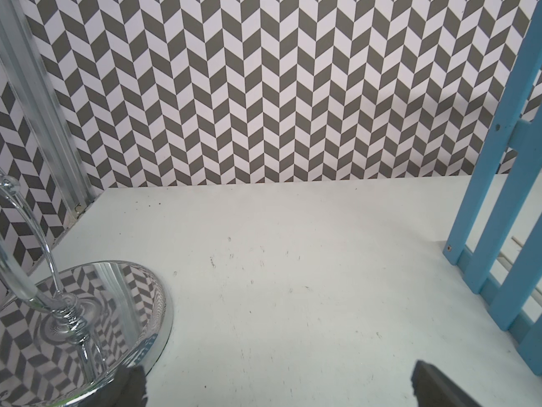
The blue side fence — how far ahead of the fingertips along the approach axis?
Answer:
0.155 m in the pointing direction.
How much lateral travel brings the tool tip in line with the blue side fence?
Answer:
It comes to 0.203 m to the right.
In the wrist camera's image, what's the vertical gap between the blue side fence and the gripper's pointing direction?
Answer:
Estimate: 0.039 m up.
